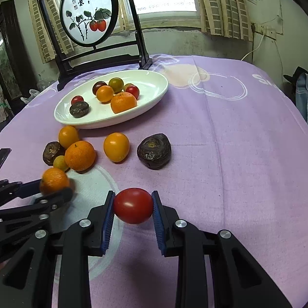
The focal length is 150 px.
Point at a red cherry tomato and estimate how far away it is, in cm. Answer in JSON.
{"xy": [133, 206], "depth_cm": 10.1}
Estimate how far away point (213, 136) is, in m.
0.199
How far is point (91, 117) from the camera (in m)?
0.286
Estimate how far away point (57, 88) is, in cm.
51.1
